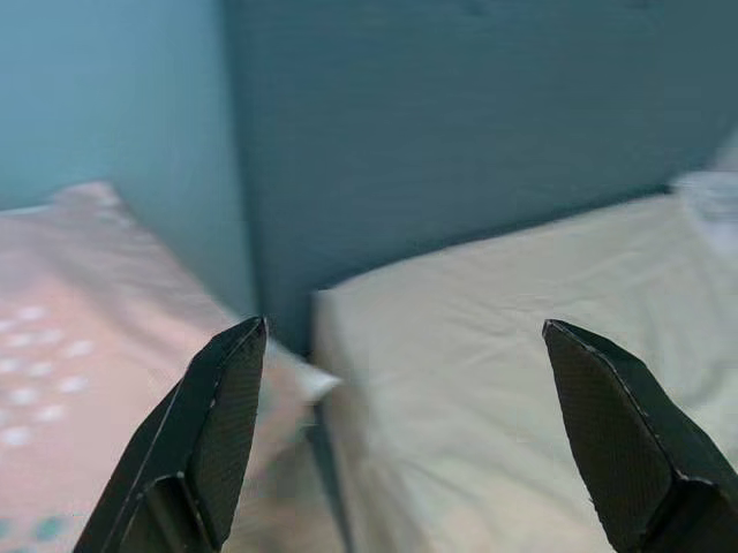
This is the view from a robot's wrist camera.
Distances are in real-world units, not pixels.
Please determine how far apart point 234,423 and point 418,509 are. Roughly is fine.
about 39 centimetres

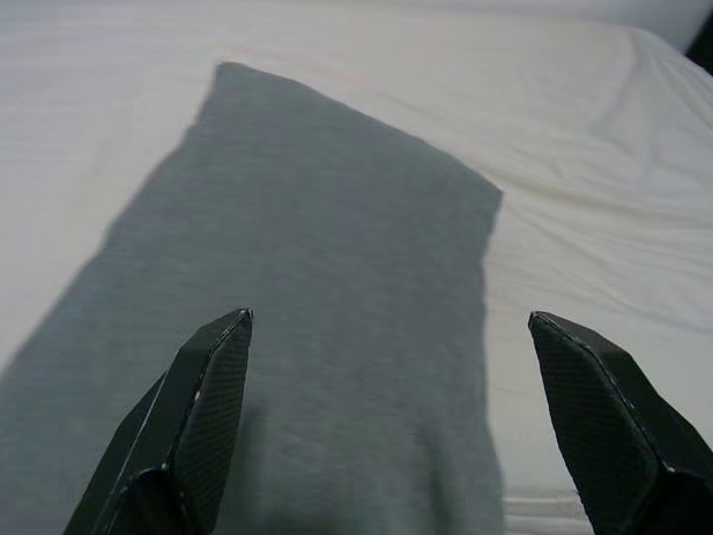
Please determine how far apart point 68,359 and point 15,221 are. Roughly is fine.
about 27 centimetres

